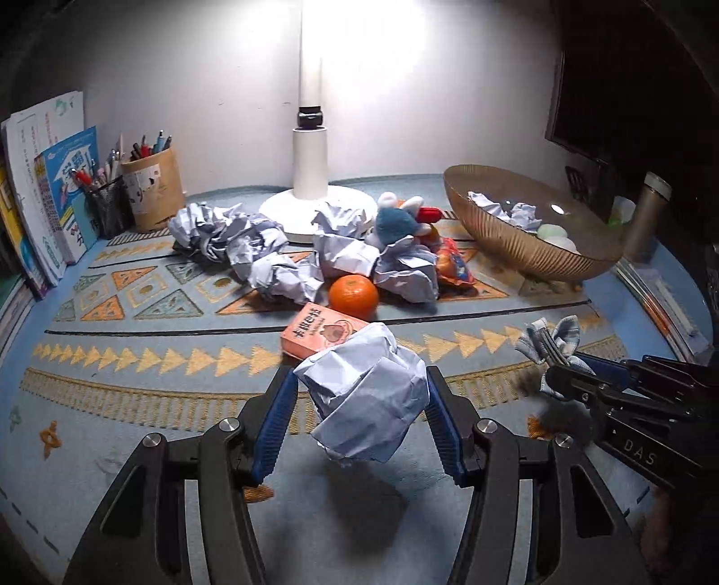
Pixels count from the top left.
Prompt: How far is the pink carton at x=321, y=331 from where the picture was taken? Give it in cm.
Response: 19.1 centimeters

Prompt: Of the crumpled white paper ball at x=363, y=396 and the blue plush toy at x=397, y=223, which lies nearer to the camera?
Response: The crumpled white paper ball

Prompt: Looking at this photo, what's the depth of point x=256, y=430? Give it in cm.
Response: 7.7 centimeters

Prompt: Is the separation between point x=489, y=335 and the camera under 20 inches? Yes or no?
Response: Yes

